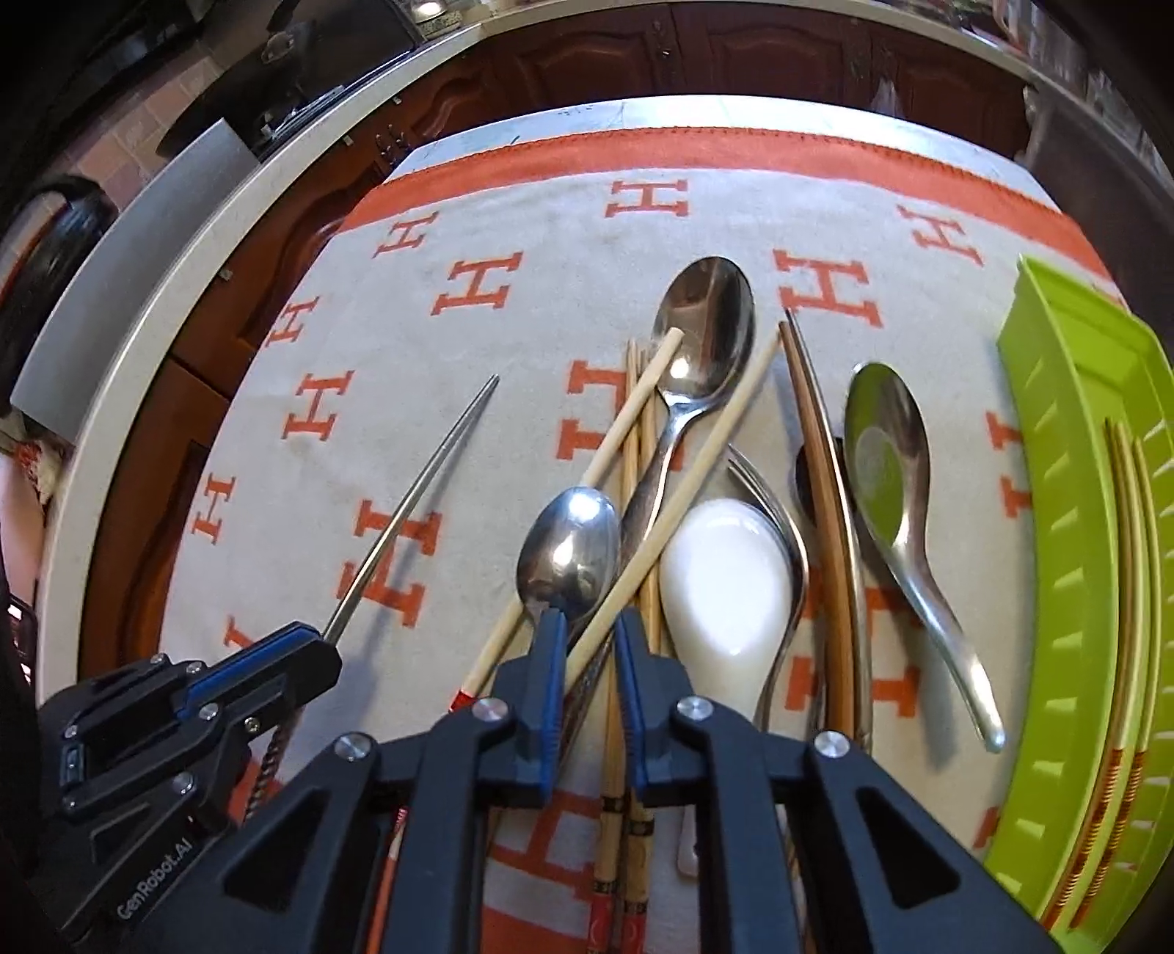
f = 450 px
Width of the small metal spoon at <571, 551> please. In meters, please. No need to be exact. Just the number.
0.03
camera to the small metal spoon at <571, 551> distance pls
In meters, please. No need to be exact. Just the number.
0.13
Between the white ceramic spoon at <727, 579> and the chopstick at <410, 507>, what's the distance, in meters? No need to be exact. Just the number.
0.12
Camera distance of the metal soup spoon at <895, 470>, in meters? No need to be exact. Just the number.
0.12
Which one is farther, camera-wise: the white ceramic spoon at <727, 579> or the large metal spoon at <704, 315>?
large metal spoon
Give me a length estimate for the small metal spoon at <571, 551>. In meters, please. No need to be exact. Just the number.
0.04
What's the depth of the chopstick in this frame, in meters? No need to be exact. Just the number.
0.17
